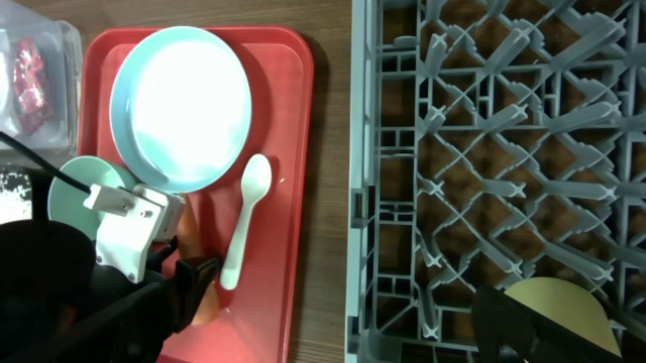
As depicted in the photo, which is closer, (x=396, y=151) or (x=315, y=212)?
(x=396, y=151)

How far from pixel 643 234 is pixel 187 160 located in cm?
43.9

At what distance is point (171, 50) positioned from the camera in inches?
14.72

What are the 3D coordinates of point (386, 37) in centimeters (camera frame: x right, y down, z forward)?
(6.5, -14.0, 32.0)

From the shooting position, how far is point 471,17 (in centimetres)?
29.8

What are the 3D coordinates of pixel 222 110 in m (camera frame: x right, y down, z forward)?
(-0.108, -0.079, 0.364)

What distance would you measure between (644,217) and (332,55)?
0.31 metres

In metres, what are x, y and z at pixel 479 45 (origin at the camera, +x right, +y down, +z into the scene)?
(0.146, -0.123, 0.296)

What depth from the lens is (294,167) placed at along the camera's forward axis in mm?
350

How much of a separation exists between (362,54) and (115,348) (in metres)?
0.22

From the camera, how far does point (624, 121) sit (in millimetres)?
263

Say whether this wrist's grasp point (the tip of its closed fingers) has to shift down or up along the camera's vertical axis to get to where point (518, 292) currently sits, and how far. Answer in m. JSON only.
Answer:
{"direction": "down", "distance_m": 0.056}

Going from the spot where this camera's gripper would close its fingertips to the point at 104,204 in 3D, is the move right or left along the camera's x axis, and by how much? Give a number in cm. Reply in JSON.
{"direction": "left", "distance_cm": 16.9}

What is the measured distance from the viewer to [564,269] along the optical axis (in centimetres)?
28.9

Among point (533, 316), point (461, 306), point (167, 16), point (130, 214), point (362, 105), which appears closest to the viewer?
point (533, 316)

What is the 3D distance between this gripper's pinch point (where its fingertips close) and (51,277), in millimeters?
171

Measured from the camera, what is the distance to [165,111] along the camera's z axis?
0.38 m

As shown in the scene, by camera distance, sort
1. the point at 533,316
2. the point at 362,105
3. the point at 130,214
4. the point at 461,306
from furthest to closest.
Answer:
1. the point at 461,306
2. the point at 130,214
3. the point at 362,105
4. the point at 533,316

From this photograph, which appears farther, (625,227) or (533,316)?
(625,227)

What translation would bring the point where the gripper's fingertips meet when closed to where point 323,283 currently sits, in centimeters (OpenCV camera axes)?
(0.4, 7.5, 25.3)

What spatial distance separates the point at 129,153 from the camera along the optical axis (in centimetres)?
38.5

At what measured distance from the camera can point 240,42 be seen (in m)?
0.36

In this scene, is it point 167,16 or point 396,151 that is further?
point 167,16

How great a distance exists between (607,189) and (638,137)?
4.19 inches

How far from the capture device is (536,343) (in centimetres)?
6.7

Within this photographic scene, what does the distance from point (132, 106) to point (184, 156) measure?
91mm

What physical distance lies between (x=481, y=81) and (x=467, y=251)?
0.16m
